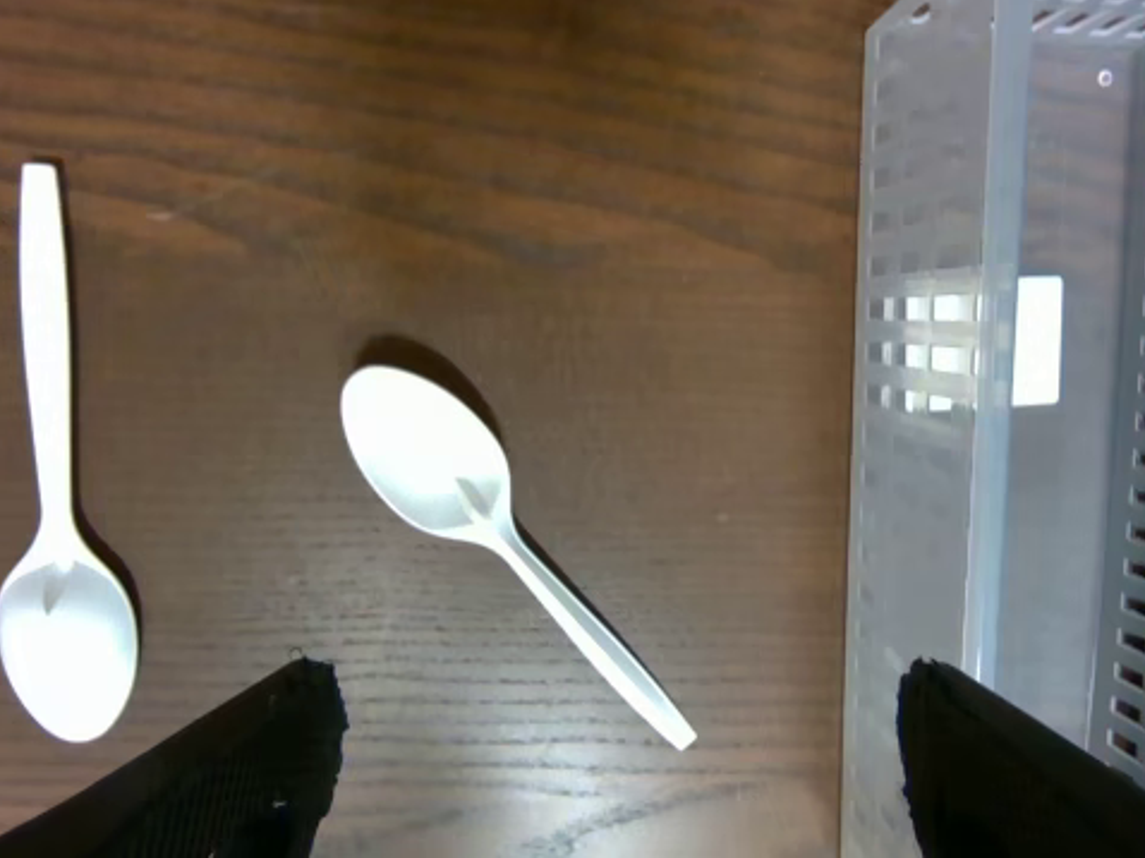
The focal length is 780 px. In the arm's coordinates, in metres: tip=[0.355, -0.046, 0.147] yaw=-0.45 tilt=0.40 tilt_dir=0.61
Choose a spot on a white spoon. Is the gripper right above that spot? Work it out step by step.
White spoon: at (441, 470)
Going straight down, the gripper lands at: (510, 484)
Offset right in the picture ≈ -0.021 m
Offset up in the picture ≈ 0.004 m
Picture right, in the arm's axes = (cos(yaw), sin(yaw)) = (cos(-0.45), sin(-0.45)) = (0.900, -0.435)
Picture up, in the arm's axes = (-sin(yaw), cos(yaw)) = (0.435, 0.900)
Move = offset right × picture right + offset up × picture up = -0.021 × (0.900, -0.435) + 0.004 × (0.435, 0.900) = (-0.017, 0.013) m
Target = tip + move = (0.355, -0.046) + (-0.017, 0.013) = (0.338, -0.033) m
Distance to move = √((-0.017)² + 0.013²) = 0.021 m
Lined up (within 0.02 m)? 0.021 ≥ 0.02, so no
